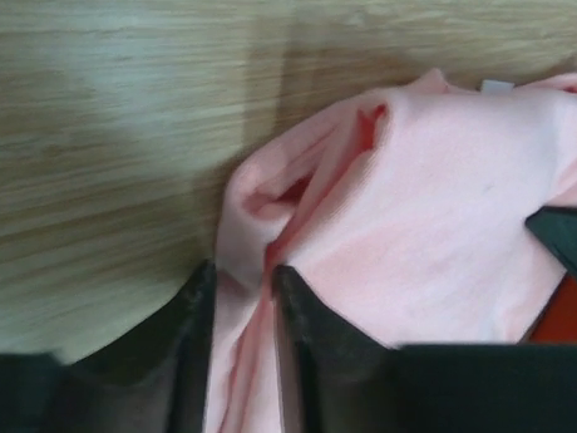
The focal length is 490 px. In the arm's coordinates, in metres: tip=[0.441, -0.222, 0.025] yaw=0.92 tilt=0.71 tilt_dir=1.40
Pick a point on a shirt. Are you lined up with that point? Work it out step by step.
Shirt: pixel (447, 195)
Spot straight below the gripper: (247, 268)
Offset right in the image: about 0.078 m
Offset up in the image: about 0.004 m
Image right, in the arm's axes = (cos(yaw), sin(yaw)) = (cos(0.92), sin(0.92)) = (0.606, 0.796)
Image up, in the arm's axes = (-sin(yaw), cos(yaw)) = (-0.796, 0.606)
Move = offset right * image right + offset up * image up = 0.078 * (0.606, 0.796) + 0.004 * (-0.796, 0.606) = (0.044, 0.065) m
Goal = tip + move = (0.441, -0.222) + (0.044, 0.065) = (0.485, -0.157) m
Distance to move = sqrt(0.044^2 + 0.065^2) = 0.078 m
Lined up (within 0.02 m)? 0.078 >= 0.02, so no
